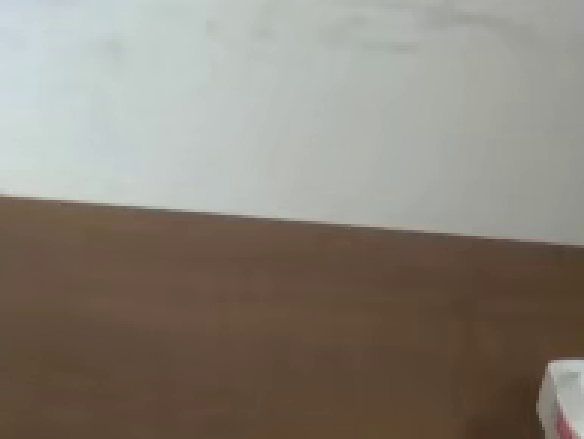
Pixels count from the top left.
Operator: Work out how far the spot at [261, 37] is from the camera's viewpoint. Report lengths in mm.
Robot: Approx. 586 millimetres.
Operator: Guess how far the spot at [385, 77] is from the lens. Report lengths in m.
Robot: Approx. 0.596 metres.
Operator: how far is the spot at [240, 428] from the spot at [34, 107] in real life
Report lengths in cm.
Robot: Approx. 27.6 centimetres.
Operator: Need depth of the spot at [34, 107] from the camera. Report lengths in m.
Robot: Approx. 0.598 metres.
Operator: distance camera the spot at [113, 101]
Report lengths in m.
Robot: Approx. 0.598 metres.
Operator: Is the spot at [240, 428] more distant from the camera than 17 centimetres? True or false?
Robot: True.
